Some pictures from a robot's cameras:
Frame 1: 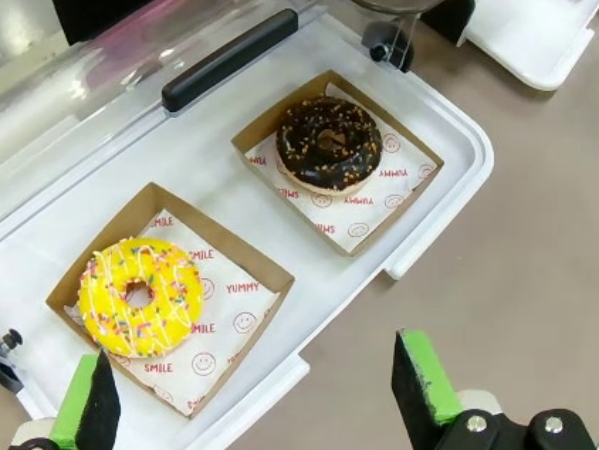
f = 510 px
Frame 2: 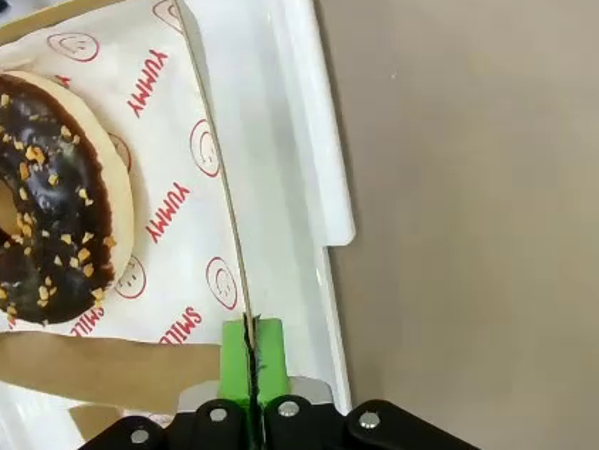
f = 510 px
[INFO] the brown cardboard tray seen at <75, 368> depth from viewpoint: 0.173 m
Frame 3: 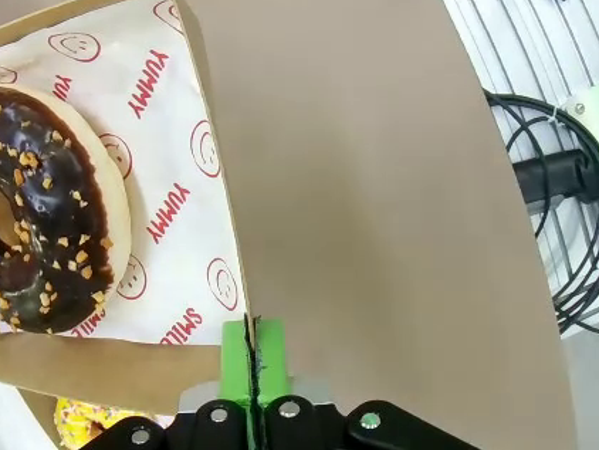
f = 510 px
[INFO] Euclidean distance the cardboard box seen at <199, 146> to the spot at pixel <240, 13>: 0.248 m
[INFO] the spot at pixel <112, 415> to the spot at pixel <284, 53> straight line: 0.312 m
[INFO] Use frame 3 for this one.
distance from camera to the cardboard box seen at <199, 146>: 0.148 m
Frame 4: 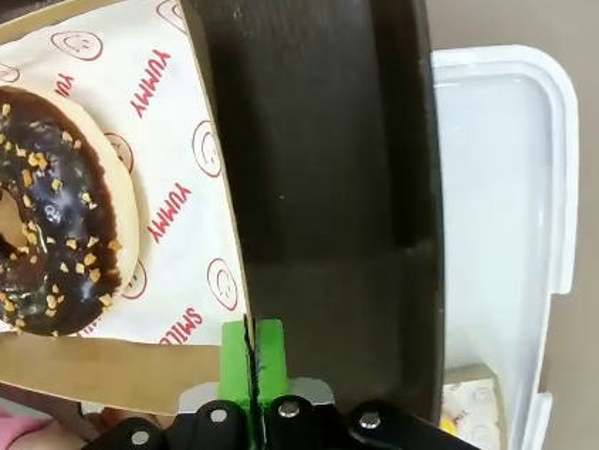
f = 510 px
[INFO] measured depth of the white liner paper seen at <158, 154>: 0.151 m
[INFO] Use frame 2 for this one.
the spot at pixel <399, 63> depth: 0.224 m
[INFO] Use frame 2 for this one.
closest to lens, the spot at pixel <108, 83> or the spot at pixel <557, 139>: the spot at pixel <108, 83>
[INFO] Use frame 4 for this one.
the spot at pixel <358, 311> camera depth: 0.177 m
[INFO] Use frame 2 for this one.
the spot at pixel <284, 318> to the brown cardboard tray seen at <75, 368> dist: 0.119 m
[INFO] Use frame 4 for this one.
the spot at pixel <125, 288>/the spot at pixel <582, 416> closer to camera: the spot at pixel <125, 288>
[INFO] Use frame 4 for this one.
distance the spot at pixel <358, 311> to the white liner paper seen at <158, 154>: 0.086 m
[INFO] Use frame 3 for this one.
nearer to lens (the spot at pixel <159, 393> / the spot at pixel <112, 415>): the spot at pixel <159, 393>
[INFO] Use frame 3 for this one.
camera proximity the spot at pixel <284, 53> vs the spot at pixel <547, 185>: the spot at pixel <284, 53>
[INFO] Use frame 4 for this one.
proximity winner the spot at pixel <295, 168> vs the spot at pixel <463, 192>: the spot at pixel <295, 168>
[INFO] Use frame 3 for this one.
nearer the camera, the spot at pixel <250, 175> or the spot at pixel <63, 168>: the spot at pixel <63, 168>
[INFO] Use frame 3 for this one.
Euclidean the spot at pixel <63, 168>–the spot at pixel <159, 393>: 0.080 m
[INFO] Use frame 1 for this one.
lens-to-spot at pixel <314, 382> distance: 0.386 m
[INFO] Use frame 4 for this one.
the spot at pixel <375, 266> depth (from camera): 0.170 m
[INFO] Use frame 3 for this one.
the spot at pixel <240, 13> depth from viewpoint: 0.357 m
